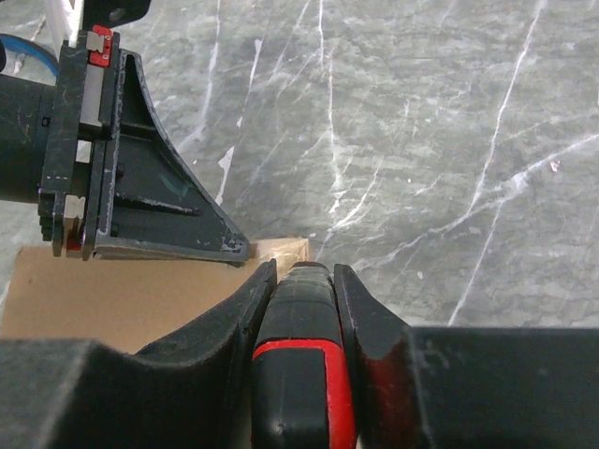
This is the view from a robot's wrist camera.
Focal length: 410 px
Comparing how far the surface at <153, 170> and the surface at <305, 89> are from the camera, the farther is the surface at <305, 89>.
The z-distance from the camera to the surface at <373, 178> is 32 centimeters.
Compared with the surface at <296, 311>, the surface at <315, 85> is farther from the lens by 26 centimeters.
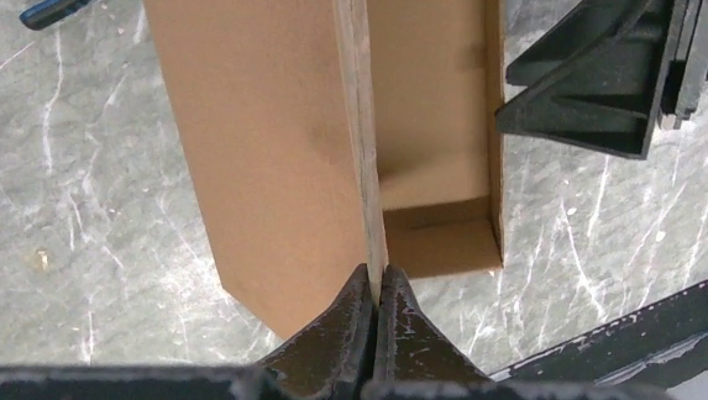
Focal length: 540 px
Comparing how far the surface at <305, 77> and the surface at <121, 6> are from the camera, the farther is the surface at <121, 6>.
The z-distance from the camera to the surface at <581, 370> is 51 centimeters.
Compared with the surface at <300, 190>, the surface at <657, 103> is farther from the lens by 7 centimeters.
